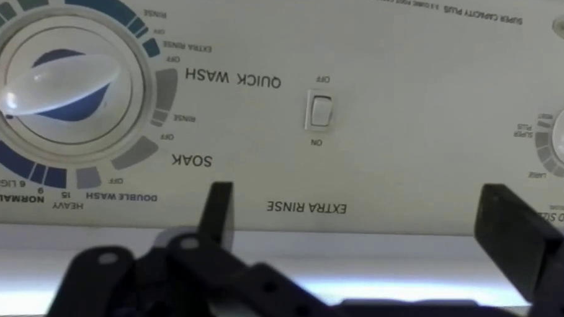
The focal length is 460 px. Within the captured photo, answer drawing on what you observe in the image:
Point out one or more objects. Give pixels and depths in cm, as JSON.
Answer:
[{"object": "small white rocker switch", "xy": [321, 111], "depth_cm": 23.5}, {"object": "large dial", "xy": [61, 85], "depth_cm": 17.6}]

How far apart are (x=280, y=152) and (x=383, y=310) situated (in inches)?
5.72

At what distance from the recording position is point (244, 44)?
0.22 m

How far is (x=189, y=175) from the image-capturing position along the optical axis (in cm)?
22.5

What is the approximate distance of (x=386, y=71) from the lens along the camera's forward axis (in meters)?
0.24

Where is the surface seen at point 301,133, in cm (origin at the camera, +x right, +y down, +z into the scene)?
(1.0, -1.3, 23.6)

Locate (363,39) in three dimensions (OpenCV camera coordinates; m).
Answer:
(0.043, -0.063, 0.240)

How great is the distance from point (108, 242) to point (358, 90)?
0.15m

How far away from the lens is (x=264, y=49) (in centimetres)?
22.6

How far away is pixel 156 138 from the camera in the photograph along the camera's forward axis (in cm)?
21.7

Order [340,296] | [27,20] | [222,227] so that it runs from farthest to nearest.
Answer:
[340,296], [27,20], [222,227]

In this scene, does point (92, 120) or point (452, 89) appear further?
point (452, 89)

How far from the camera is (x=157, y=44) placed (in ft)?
0.69

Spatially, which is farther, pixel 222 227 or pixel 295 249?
pixel 295 249

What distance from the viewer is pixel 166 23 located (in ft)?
0.70

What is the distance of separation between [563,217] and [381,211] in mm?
122

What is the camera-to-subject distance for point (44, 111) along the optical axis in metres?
0.19

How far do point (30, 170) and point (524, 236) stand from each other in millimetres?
199
